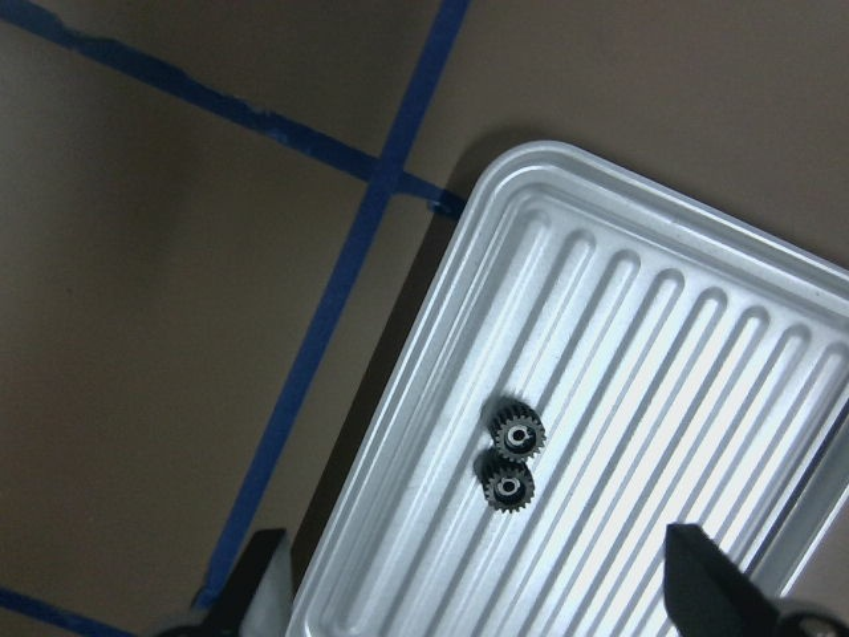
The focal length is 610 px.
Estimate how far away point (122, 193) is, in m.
0.24
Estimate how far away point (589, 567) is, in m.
0.28
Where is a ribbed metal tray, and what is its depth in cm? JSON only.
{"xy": [673, 339], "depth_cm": 25.4}
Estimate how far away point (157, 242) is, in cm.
24.2
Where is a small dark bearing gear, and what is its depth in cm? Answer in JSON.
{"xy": [508, 481], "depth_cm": 26.2}
